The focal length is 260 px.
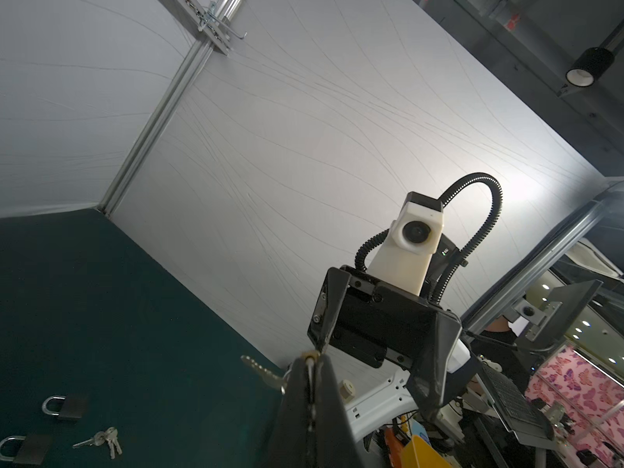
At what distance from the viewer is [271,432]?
60.7 cm

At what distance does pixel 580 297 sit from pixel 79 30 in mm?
1069

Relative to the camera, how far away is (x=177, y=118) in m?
0.740

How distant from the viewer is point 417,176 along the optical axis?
706 mm

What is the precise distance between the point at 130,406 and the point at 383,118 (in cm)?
78.8

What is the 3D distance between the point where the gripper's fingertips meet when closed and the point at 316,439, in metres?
0.032

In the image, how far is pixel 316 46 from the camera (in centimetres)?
67.3

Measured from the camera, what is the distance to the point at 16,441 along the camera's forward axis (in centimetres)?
33.7

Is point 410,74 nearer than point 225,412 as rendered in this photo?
No

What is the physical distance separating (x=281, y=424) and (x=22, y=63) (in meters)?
0.641

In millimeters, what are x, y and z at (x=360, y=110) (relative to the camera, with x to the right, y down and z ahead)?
(128, -308, 690)

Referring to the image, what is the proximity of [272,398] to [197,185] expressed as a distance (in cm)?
58.6

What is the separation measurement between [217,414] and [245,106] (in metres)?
0.701

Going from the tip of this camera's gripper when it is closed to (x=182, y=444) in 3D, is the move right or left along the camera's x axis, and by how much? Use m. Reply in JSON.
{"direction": "left", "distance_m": 0.224}

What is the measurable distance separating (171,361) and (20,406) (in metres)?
0.228

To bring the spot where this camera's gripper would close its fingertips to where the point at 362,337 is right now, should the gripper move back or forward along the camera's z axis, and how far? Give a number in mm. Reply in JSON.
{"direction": "forward", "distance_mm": 151}

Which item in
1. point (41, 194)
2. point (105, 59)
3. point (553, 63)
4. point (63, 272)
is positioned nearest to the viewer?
point (105, 59)

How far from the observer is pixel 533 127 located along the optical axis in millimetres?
658

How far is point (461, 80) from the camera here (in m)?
0.655

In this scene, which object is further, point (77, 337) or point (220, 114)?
point (220, 114)

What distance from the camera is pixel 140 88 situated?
2.047 ft

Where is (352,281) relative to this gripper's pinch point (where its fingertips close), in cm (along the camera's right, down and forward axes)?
(4.0, -0.7, 14.8)

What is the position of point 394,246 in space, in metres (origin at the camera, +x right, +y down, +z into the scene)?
(0.072, 0.010, 0.231)

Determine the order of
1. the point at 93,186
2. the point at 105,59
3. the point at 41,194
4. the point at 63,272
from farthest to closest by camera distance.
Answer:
the point at 93,186 → the point at 41,194 → the point at 63,272 → the point at 105,59

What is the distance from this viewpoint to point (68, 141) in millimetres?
558

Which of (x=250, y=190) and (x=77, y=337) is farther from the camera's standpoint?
(x=250, y=190)

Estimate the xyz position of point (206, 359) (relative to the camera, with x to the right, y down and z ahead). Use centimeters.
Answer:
(-25.2, 27.7, 62.9)
